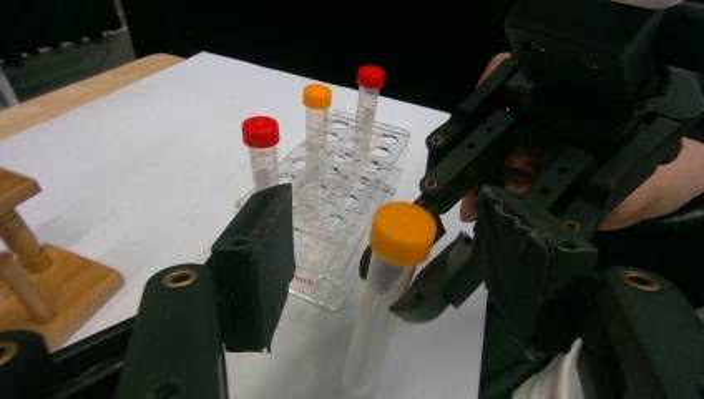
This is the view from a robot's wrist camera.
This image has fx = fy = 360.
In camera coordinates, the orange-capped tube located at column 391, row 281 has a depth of 13.0 cm.
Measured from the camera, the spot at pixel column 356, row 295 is 27.6 cm away.
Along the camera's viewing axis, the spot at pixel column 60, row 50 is 197.7 cm out.
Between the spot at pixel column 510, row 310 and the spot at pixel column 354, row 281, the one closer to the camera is the spot at pixel column 510, row 310.
